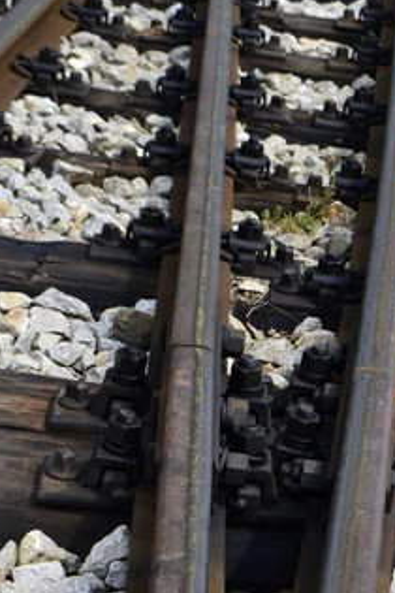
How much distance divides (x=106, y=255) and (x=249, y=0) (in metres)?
2.66

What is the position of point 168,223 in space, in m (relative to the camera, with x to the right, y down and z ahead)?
(-0.07, -0.19, 3.78)

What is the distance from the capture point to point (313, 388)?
9.63 ft

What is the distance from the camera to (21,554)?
8.62 ft

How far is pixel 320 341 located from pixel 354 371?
1.85 feet

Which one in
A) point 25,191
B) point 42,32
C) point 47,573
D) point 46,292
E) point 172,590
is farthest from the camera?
point 42,32

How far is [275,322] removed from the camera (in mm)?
3515

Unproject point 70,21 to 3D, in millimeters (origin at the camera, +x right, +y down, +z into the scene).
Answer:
(-481, -1042, 5716)

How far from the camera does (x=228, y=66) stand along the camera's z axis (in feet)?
16.0

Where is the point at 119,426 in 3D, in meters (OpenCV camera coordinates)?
(-0.14, 0.24, 2.70)

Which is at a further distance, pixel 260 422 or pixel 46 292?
pixel 46 292

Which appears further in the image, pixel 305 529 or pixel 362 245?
pixel 362 245

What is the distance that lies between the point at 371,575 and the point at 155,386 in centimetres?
84

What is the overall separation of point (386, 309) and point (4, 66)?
2.22 meters

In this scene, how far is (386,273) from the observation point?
334cm

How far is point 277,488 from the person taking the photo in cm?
268

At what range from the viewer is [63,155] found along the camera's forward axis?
4.47 meters

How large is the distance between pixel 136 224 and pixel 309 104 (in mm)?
1699

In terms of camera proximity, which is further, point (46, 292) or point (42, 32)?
point (42, 32)

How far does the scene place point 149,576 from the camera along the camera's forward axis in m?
2.28

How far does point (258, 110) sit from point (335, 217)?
81 cm

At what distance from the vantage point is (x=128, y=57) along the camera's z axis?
554cm

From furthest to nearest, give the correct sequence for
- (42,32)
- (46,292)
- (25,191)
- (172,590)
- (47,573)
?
(42,32) > (25,191) > (46,292) > (47,573) > (172,590)
